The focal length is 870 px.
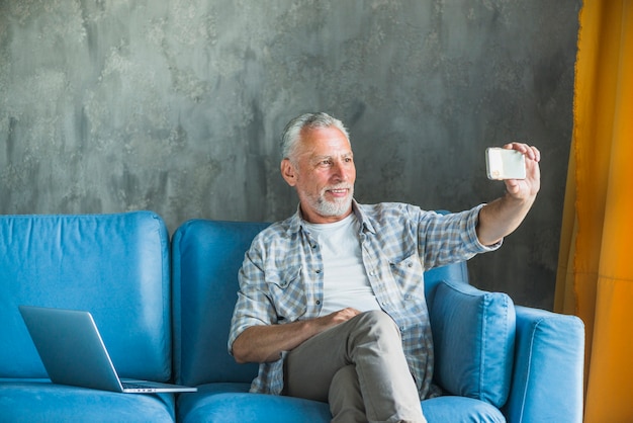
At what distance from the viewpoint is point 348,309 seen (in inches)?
92.5

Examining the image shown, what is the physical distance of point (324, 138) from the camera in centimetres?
264

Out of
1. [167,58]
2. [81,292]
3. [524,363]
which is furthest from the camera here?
[167,58]

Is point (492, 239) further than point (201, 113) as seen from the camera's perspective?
No

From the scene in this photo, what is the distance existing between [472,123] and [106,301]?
147 centimetres

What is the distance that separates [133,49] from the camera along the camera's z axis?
3.15 m

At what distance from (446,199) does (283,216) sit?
609mm

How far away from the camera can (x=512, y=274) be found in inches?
127

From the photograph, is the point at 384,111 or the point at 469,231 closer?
the point at 469,231

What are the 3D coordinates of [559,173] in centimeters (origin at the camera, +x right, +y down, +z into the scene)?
(90, -14, 321)

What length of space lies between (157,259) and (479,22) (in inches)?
57.8

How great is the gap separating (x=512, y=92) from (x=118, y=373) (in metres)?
1.72

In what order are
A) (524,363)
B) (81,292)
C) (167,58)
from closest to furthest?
(524,363), (81,292), (167,58)

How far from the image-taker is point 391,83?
3213mm

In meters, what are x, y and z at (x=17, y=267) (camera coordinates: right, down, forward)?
(-0.92, 0.17, 2.68)

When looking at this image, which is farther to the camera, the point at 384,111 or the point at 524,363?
the point at 384,111

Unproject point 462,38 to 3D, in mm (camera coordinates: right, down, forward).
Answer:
(541, -638, 3205)

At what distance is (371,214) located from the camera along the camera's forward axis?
264 centimetres

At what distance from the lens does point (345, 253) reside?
2.56 m

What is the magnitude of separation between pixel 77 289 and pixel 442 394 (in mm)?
1156

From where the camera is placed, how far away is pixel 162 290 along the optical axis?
2746 millimetres

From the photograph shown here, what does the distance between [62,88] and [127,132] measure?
284mm

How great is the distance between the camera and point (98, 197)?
10.4 feet
